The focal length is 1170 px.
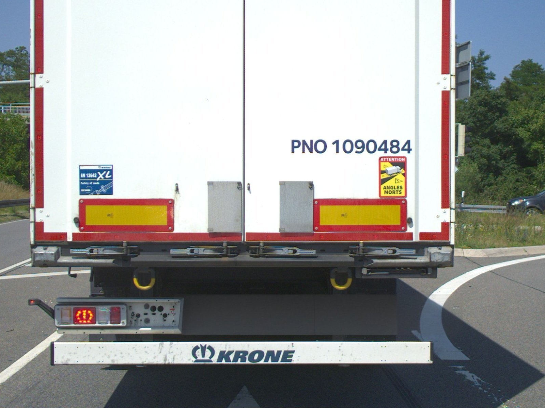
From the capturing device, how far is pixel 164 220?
6946 mm

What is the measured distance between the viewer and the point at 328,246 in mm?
6971

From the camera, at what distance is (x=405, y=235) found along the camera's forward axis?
7.02 metres

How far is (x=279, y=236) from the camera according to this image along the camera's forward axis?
7.35 meters

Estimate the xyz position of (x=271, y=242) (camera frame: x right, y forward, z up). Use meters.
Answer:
(0.00, 6.96, -0.23)

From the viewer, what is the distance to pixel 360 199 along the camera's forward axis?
23.9 ft

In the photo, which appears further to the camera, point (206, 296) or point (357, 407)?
point (206, 296)

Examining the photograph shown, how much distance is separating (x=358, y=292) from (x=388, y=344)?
487mm

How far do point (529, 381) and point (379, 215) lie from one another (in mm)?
3007

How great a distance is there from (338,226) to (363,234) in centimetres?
18

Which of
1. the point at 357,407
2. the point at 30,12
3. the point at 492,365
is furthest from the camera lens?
the point at 492,365

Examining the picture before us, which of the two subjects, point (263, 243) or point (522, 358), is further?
point (522, 358)

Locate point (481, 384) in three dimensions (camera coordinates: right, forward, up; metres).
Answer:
(1.62, 9.07, -1.40)

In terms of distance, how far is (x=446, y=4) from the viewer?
696 centimetres

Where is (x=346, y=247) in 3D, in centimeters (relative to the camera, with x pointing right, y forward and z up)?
(44, 697, -26)

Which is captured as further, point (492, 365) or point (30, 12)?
point (492, 365)

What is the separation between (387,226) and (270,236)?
80cm

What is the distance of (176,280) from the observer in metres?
8.92

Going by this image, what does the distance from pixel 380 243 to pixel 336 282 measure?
199cm

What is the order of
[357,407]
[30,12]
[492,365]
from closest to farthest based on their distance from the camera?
[30,12] < [357,407] < [492,365]

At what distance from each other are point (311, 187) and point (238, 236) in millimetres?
559

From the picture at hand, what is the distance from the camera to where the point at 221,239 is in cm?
698

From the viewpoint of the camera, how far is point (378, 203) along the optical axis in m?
7.22
